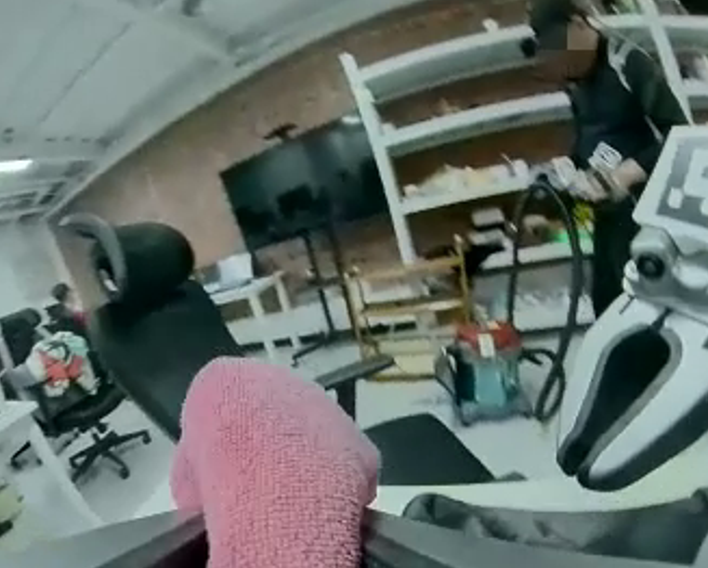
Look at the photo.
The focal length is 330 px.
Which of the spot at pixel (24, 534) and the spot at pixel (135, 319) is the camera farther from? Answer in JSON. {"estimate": "spot at pixel (24, 534)"}
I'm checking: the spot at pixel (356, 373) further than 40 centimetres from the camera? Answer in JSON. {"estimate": true}
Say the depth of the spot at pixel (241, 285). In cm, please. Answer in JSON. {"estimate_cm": 267}
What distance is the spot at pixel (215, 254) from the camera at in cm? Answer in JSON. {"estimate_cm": 318}
